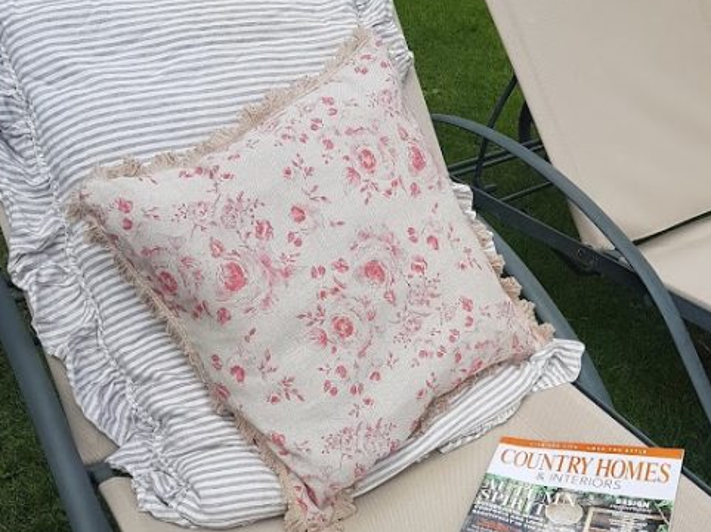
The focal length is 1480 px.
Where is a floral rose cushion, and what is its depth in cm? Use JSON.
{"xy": [314, 275], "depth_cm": 177.6}
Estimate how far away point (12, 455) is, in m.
2.340
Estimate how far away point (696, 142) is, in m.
2.575
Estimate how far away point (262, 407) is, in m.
1.765
